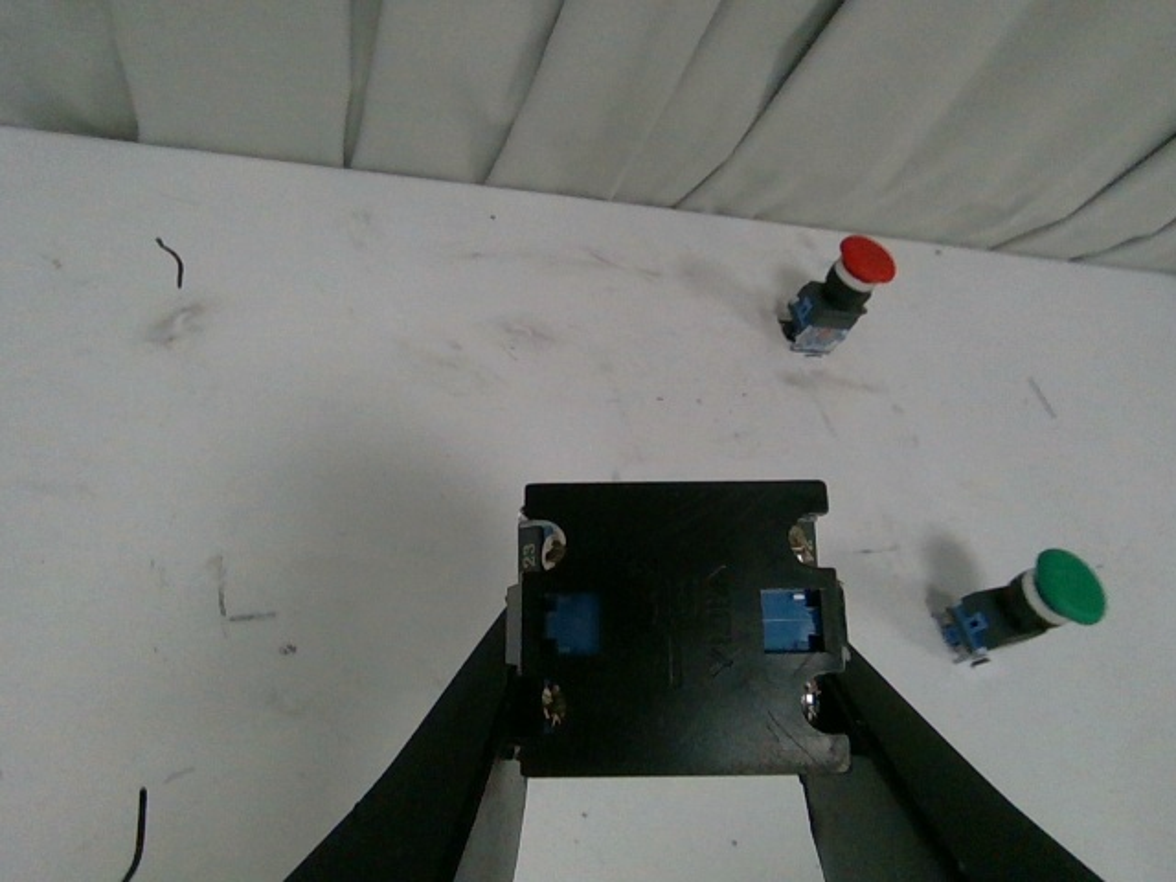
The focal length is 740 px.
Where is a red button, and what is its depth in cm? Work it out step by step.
Location: (868, 261)
Edge pixels: (842, 244), (891, 277)
Apparent size = √((891 - 842)² + (277 - 244)²) = 59 px
Physical size ≈ 3.6 cm
Distance = focal length × physical size / apparent size = 740 × 3.6 / 59 = 45.2 cm
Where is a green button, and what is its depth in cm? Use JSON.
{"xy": [1068, 587], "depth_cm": 34.0}
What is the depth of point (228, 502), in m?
0.306
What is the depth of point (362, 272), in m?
0.398
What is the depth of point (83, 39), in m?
0.340
